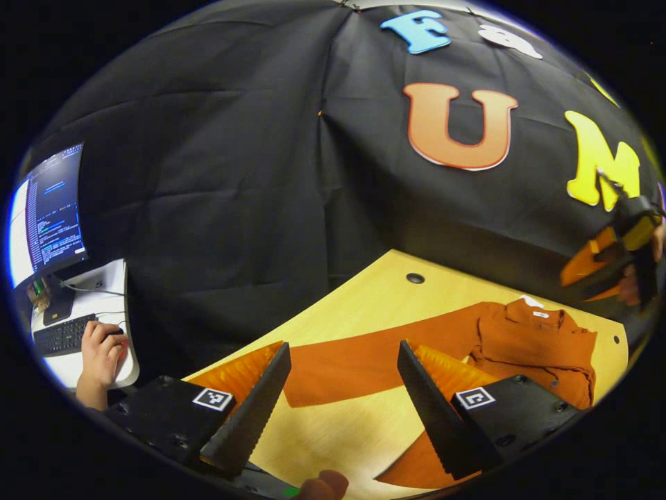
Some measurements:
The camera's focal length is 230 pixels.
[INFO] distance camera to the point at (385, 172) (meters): 0.594
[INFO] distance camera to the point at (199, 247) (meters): 0.610
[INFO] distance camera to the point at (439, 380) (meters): 0.085
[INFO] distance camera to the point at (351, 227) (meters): 0.760
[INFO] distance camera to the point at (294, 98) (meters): 0.534
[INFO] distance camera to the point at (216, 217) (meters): 0.597
